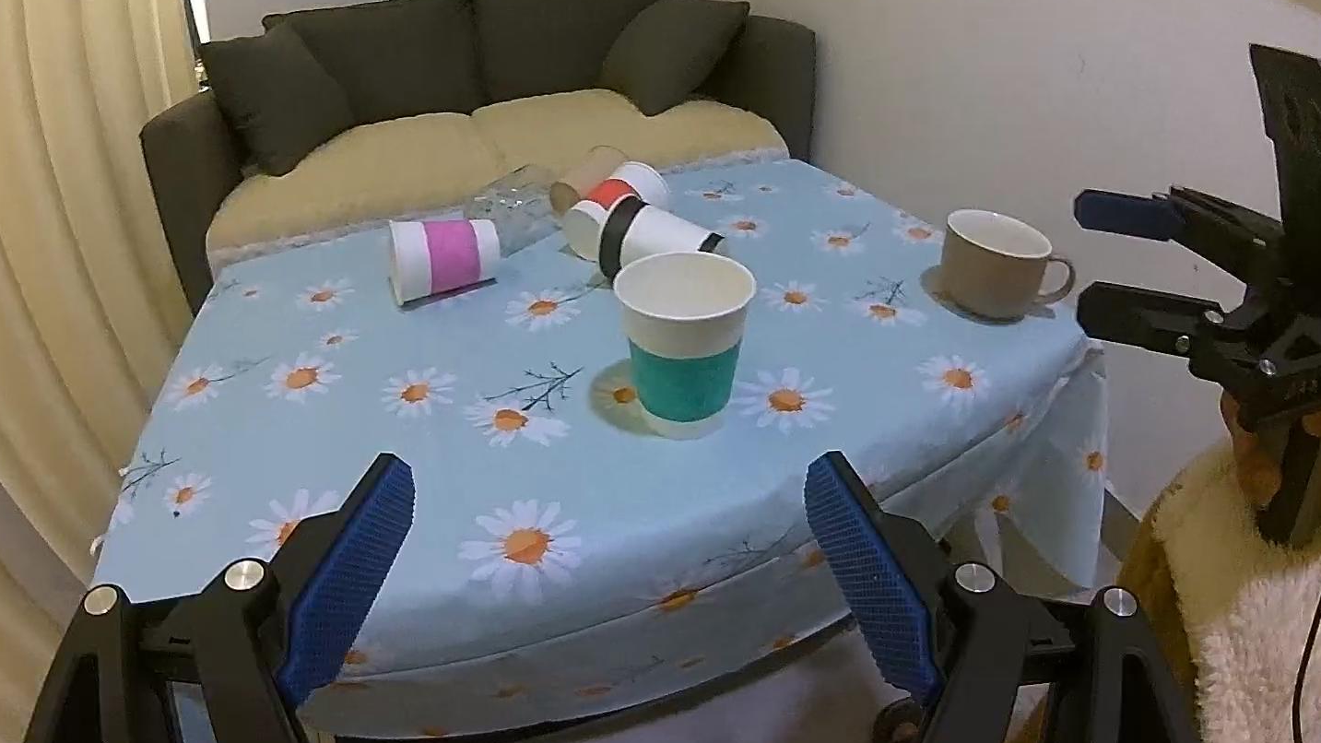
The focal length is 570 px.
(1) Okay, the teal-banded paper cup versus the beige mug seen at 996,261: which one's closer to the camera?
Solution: the teal-banded paper cup
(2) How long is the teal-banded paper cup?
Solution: 4.1 inches
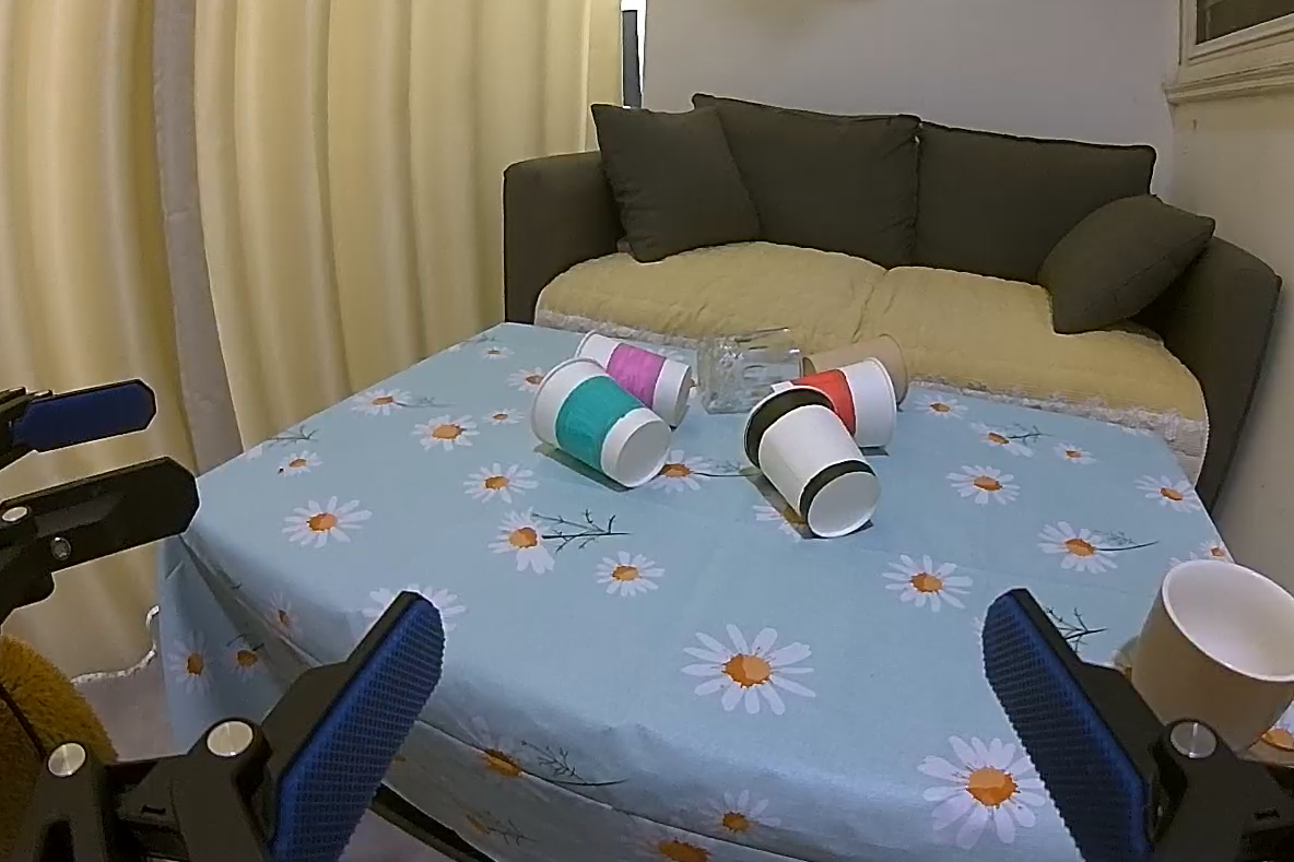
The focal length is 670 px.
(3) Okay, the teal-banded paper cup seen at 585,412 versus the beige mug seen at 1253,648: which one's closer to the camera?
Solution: the beige mug
